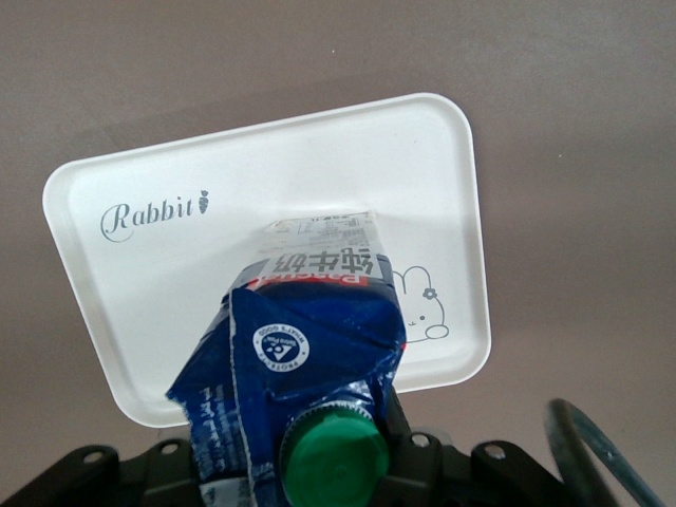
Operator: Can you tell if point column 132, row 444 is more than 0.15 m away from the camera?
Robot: Yes
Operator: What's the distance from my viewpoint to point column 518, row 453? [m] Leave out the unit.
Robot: 0.107
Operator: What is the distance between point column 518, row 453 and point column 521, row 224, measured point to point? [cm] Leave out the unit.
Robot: 22.3
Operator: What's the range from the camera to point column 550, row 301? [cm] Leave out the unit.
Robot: 31.5
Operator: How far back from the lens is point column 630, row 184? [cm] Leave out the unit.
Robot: 29.0
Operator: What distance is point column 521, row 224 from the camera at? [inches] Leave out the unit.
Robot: 11.8
